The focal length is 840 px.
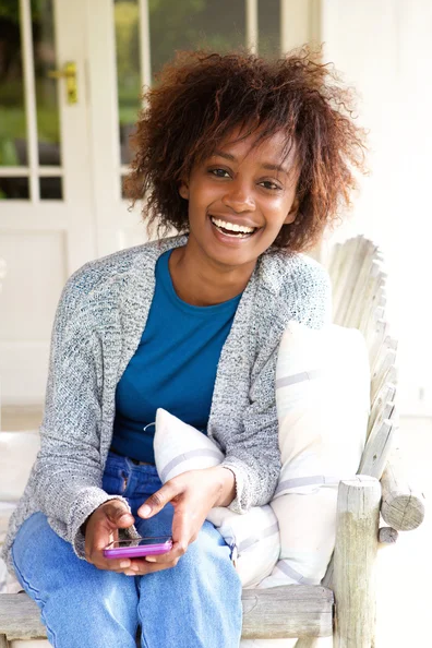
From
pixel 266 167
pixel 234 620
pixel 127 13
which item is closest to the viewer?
pixel 234 620

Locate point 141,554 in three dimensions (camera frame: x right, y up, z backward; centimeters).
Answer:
(-11, -35, -128)

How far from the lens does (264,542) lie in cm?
147

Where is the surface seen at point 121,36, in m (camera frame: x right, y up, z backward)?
(-0.44, 1.34, -3.91)

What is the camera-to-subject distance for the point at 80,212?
405cm

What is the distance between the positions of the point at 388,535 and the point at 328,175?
722 mm

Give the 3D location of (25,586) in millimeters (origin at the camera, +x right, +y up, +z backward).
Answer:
(-318, -438, -1406)

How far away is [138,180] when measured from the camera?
1820 mm

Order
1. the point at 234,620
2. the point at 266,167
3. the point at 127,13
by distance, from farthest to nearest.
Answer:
the point at 127,13 → the point at 266,167 → the point at 234,620

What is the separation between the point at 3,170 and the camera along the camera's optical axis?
404 cm

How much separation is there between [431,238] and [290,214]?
2.20 m

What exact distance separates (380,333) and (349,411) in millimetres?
279

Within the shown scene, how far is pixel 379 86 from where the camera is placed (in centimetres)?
370

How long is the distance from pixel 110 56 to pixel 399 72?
1.32 meters

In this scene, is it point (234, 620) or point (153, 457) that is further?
point (153, 457)

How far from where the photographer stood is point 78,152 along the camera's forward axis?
4.00 meters

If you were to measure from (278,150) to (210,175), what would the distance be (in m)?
0.14

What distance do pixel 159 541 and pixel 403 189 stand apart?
9.17 feet

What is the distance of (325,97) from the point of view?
1.66 m

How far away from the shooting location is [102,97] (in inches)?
155

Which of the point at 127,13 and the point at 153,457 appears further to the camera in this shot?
the point at 127,13

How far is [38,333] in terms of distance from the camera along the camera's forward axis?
4168mm

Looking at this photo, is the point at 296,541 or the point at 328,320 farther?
the point at 328,320
